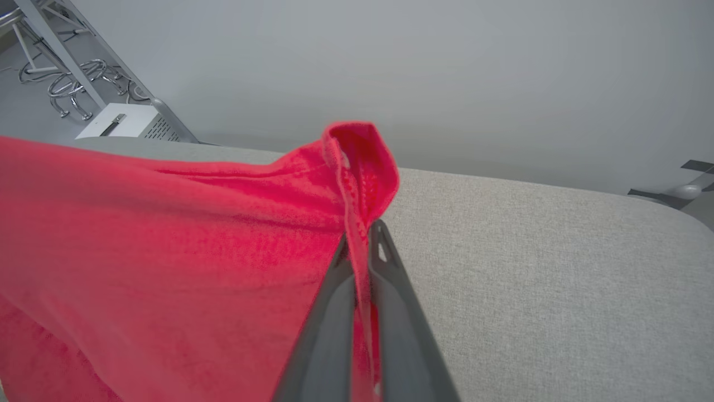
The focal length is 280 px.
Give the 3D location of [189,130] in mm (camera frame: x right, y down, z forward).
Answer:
(-511, -211, 833)

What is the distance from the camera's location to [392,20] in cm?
36.5

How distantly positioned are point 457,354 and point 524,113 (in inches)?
14.58

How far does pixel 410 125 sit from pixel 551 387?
0.423 m

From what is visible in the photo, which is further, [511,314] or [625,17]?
[625,17]

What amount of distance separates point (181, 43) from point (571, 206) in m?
0.701

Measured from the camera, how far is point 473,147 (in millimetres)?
511

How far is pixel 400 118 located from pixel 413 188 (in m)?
0.214

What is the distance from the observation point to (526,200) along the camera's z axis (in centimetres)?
32.2

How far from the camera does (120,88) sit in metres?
1.287

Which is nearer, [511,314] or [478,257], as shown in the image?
[511,314]

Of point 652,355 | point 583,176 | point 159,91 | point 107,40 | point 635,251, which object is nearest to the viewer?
point 652,355

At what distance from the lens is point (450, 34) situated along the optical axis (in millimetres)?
357

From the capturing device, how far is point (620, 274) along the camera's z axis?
259 mm

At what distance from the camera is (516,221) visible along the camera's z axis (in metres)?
0.304

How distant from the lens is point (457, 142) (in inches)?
20.34

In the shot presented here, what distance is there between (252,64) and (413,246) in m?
0.454

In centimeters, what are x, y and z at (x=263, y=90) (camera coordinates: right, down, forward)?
(-19.1, -22.6, 56.6)

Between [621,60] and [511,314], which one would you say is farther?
[621,60]

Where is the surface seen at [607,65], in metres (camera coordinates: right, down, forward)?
(0.313, -0.167, 0.326)

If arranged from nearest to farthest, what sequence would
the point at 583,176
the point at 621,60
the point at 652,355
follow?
the point at 652,355
the point at 621,60
the point at 583,176

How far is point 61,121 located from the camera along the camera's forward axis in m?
1.272

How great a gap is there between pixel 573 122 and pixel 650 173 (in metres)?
0.179
